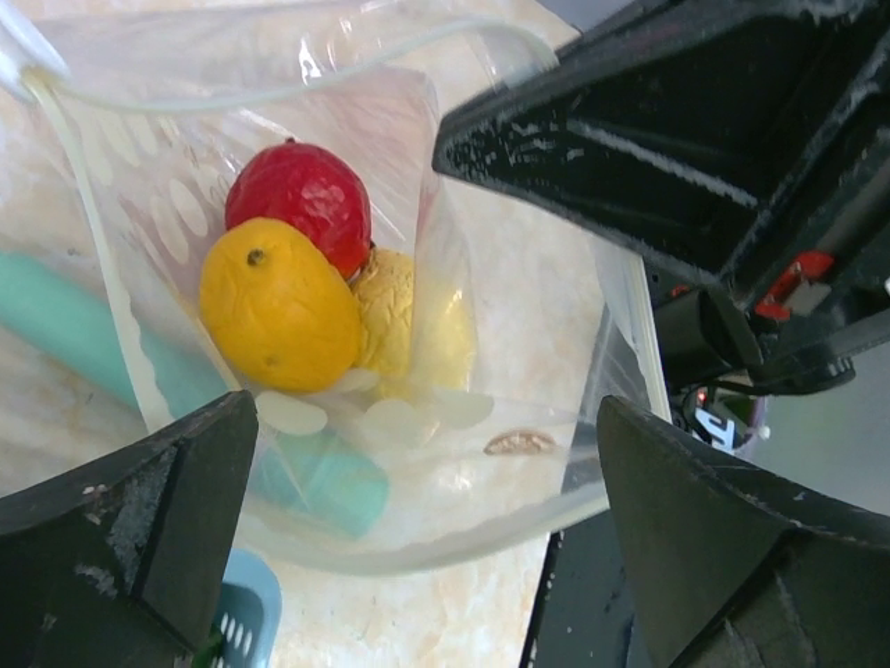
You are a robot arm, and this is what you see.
[INFO] the yellow fruit at (278, 306) width estimate (centimeters): 7.3
[INFO] the yellow fruit at (278, 306) range from camera (centimeters): 22.7
